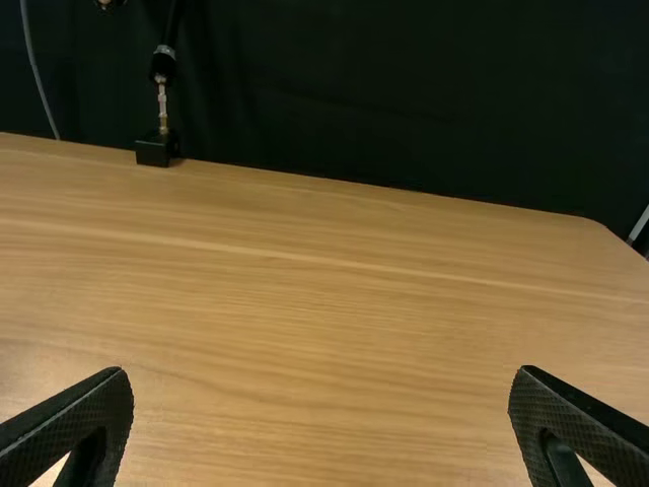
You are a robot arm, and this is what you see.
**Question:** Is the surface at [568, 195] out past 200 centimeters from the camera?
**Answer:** No

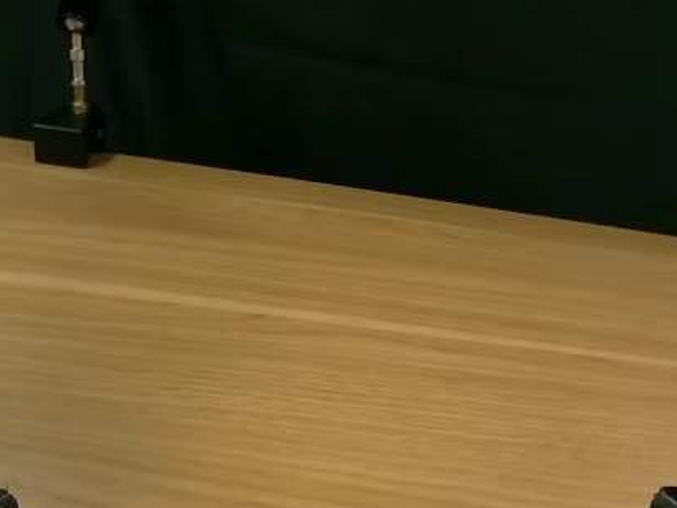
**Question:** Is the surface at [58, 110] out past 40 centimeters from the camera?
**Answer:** Yes

